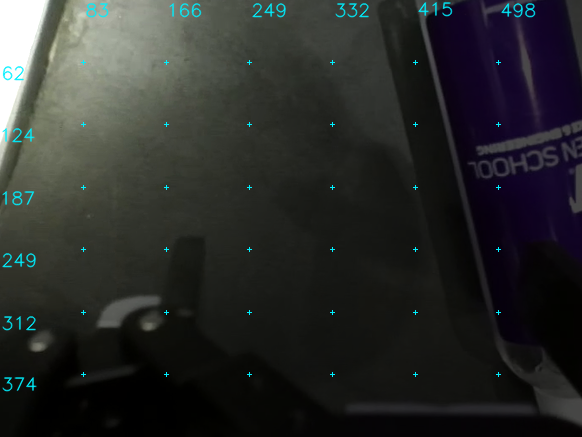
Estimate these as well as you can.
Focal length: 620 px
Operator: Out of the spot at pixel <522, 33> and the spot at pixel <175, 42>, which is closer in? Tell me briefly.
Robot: The spot at pixel <522, 33> is nearer.
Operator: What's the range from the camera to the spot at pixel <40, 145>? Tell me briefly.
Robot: About 25.6 cm.
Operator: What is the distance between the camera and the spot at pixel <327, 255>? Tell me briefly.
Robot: About 26.1 cm.
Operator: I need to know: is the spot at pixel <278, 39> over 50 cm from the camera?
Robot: no
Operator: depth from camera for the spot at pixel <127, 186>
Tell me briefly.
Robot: It's 25.8 cm away.
